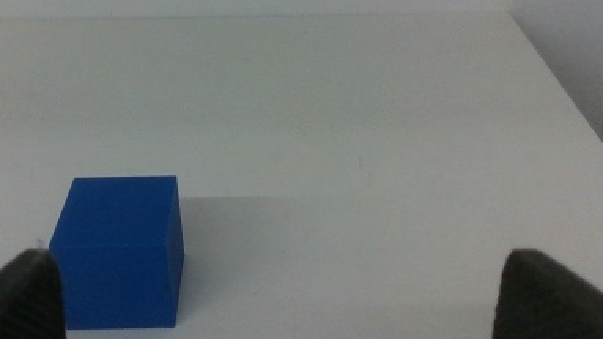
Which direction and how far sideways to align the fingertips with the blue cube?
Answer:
5.6 cm to the left
